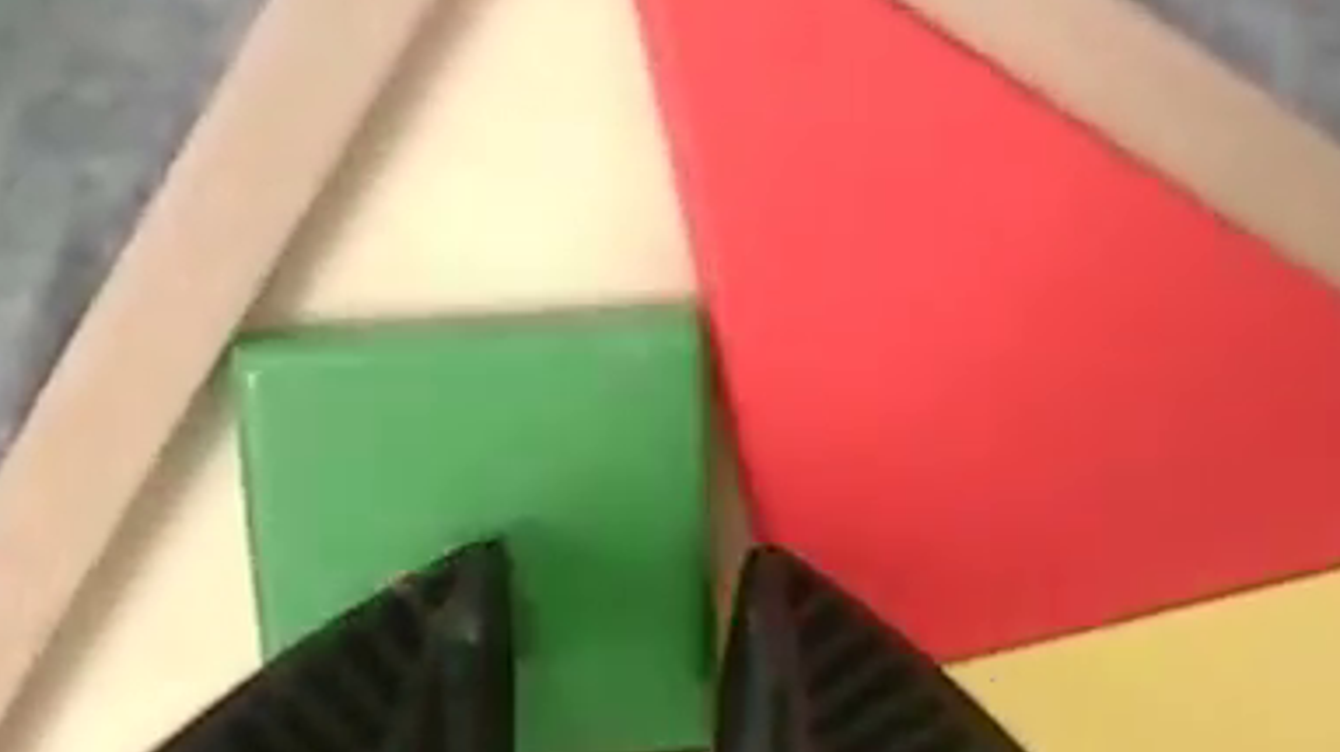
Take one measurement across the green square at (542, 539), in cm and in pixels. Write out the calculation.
True span ≈ 3.6 cm
Opposite edges: (250, 558), (707, 529)
Span in pixels = √((707 − 250)² + (558 − 529)²) = 458 px
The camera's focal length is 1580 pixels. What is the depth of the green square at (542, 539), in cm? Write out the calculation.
Distance from the camera = focal length × true span ÷ span in pixels = 1580 × 3.6 ÷ 458 = 12.4 cm
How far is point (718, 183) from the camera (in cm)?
12.0
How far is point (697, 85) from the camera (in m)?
0.12
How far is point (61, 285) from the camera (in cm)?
12.7
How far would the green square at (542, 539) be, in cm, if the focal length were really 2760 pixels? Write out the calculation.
Distance from the camera = focal length × true span ÷ span in pixels = 2760 × 3.6 ÷ 458 = 21.7 cm
